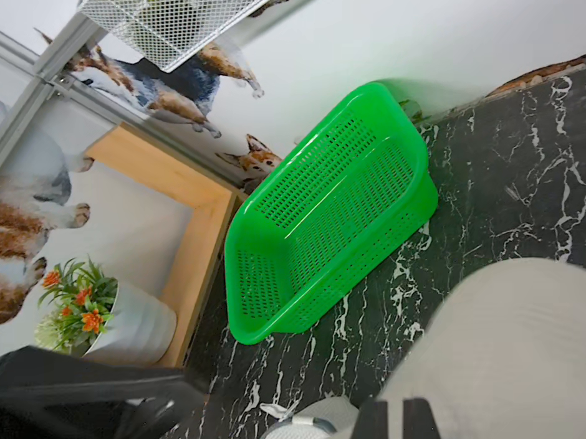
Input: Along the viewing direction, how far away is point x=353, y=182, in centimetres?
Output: 74.2 centimetres
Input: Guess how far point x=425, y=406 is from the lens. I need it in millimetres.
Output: 89 millimetres
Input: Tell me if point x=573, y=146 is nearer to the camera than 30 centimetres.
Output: no
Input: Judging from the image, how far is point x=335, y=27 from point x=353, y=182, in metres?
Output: 0.250 metres
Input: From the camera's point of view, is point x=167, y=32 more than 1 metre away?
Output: no
